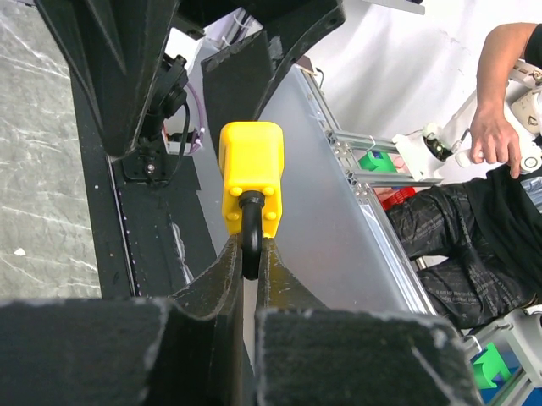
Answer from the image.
[request] Can you tell how far the point at (331, 189) is from the camera?
1) 1248 millimetres
2) 715 millimetres
[reply] 2)
[request] Can you tell how far the point at (246, 26) is from the camera?
1) 715 millimetres
2) 1443 millimetres
3) 2915 millimetres
4) 354 millimetres
[reply] 1)
[request] Can you tell how far the point at (457, 68) is from the camera?
1) 1387 millimetres
2) 2309 millimetres
[reply] 1)
